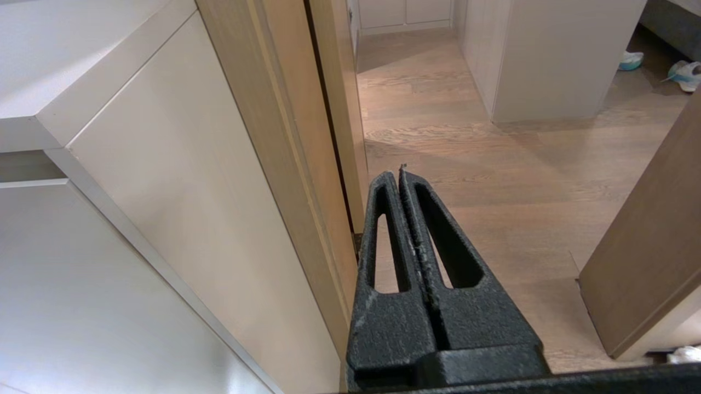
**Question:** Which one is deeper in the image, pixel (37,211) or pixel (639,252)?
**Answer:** Pixel (639,252)

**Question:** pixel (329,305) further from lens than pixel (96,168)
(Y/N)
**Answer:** Y

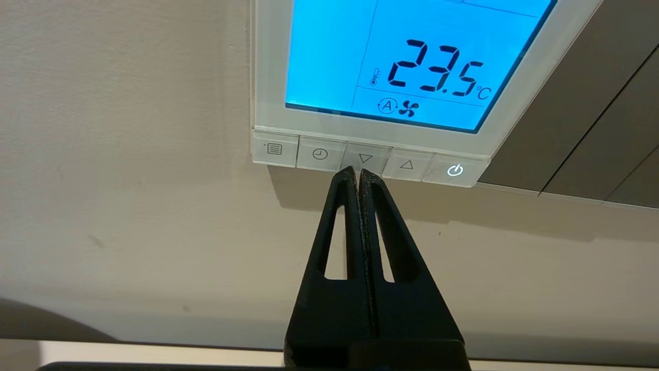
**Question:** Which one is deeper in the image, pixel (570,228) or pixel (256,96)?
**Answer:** Pixel (570,228)

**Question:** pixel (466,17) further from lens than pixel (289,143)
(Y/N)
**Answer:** N

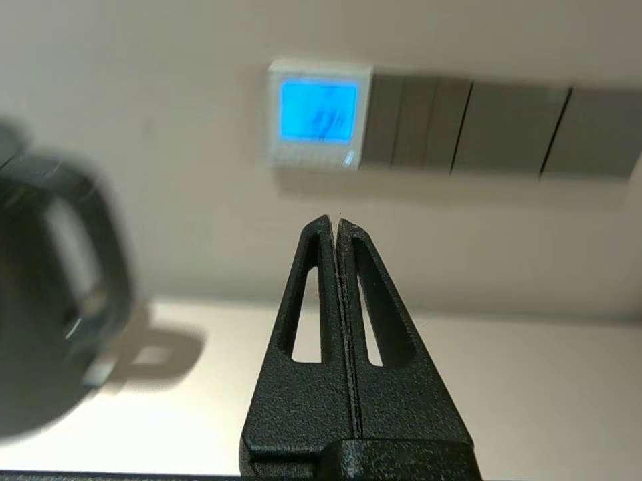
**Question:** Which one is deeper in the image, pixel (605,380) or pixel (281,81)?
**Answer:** Pixel (605,380)

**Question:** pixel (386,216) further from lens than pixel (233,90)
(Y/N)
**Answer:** Y

